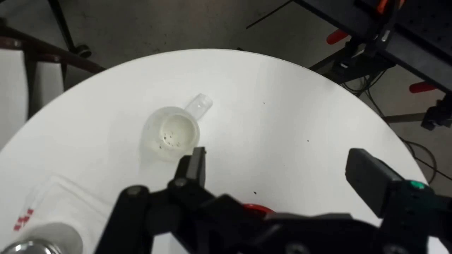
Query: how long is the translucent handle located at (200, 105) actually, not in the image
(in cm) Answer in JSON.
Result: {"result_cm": 4.3}
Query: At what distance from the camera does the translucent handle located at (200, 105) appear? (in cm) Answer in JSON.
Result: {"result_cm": 46.1}
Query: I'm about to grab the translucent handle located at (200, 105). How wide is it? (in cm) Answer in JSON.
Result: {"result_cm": 3.1}
